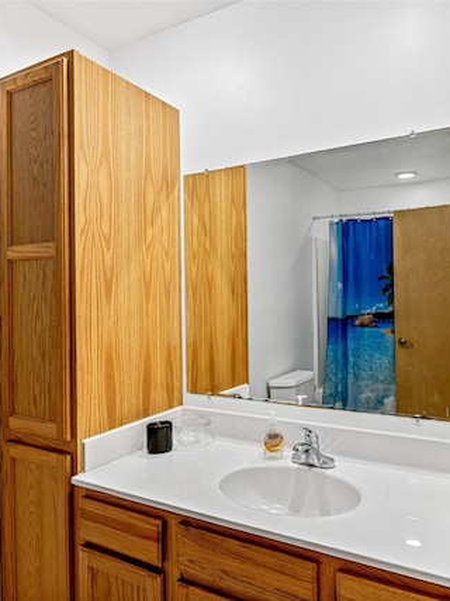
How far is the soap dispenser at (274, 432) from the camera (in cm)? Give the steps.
Edges: (273, 411), (273, 459)
Actual span ~ 16.7 cm
Apparent span = 459 - 411 = 48 px
Focal length ~ 470 px
Distance = focal length * actual span / apparent span = 470 * 16.7 / 48 = 163.5 cm
